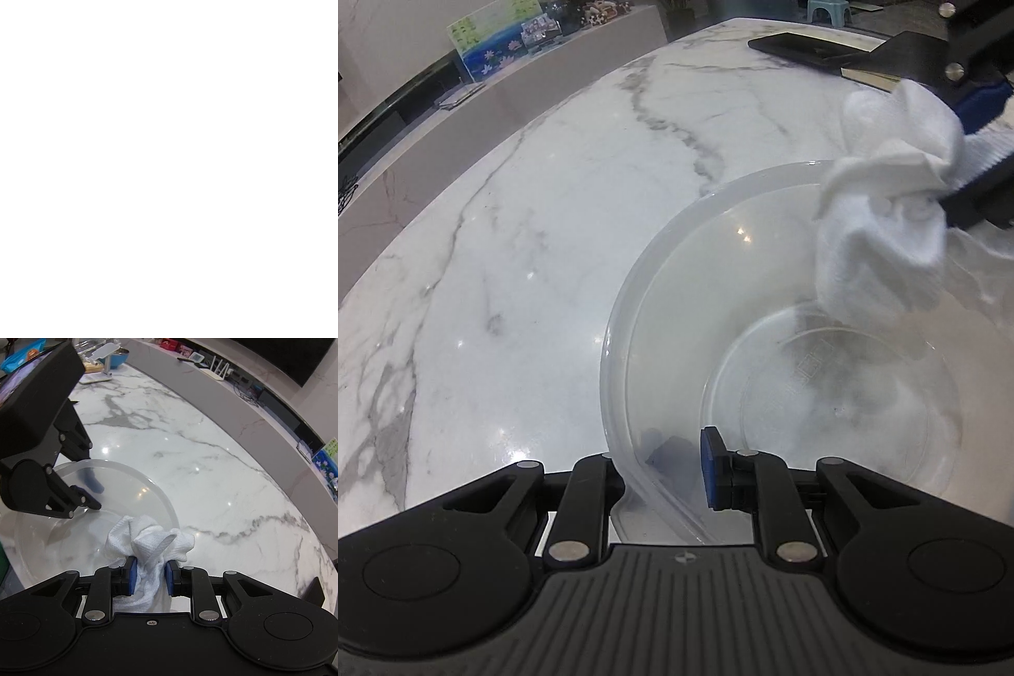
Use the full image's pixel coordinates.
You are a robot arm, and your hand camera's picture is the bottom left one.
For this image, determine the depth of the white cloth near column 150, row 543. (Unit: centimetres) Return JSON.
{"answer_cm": 11}
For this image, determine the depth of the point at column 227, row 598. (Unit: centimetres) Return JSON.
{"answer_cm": 8}
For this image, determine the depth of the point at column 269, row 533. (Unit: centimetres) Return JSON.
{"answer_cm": 37}
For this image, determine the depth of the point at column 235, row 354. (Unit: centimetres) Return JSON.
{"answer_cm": 116}
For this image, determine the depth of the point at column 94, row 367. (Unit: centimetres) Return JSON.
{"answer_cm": 45}
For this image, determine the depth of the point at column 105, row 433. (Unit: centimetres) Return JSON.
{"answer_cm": 34}
